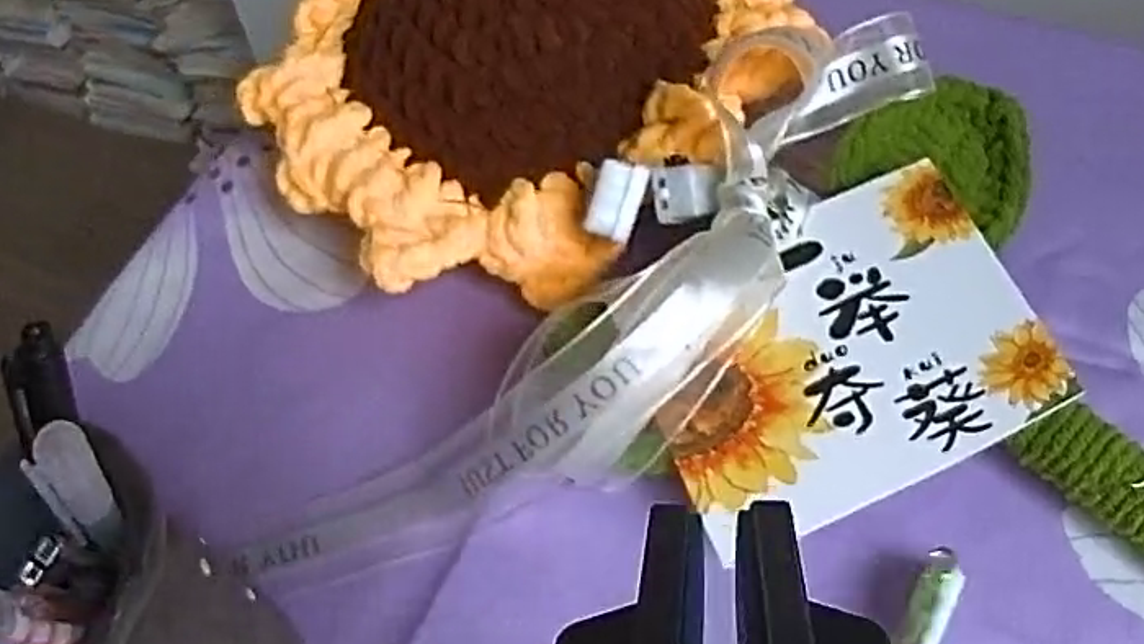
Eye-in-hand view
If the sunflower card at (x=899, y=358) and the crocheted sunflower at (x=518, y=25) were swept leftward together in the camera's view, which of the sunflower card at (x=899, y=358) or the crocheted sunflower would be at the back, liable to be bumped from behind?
the sunflower card
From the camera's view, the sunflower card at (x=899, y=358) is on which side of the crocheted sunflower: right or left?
right
